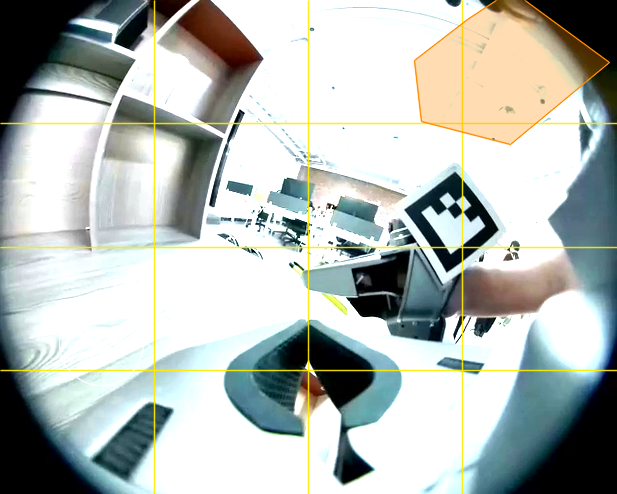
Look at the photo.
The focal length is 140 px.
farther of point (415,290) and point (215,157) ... point (215,157)
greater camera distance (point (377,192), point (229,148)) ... point (377,192)
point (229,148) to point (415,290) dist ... 377 cm
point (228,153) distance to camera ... 268 cm
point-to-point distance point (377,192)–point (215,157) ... 489 cm
